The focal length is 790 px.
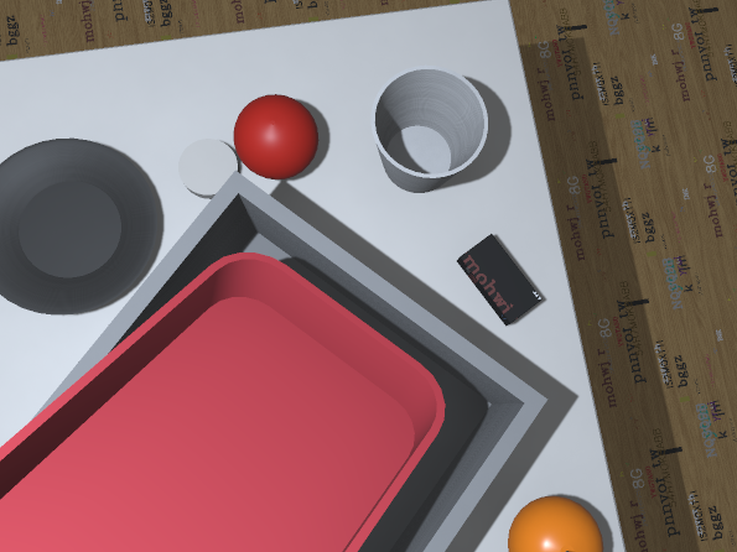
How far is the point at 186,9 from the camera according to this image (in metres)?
1.471

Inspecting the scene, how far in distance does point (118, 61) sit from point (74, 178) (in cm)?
10.7

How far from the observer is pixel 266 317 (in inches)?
21.92

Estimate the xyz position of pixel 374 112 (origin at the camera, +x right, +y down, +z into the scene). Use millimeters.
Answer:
(5, -120, 582)

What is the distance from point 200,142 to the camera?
2.141ft

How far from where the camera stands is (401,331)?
60.5 cm

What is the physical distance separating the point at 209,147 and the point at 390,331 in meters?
0.209

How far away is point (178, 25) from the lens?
57.71 inches

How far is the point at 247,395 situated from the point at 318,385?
4.9 cm

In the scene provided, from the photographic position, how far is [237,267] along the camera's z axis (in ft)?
1.736

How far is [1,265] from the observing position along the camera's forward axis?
0.631 metres

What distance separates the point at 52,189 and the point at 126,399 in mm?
236

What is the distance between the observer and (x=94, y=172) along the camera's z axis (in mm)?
649

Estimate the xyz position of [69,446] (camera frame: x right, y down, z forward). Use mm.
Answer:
(-174, 99, 471)

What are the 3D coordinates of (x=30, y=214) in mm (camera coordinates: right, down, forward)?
(-269, -49, 647)

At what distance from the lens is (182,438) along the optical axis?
49.1cm
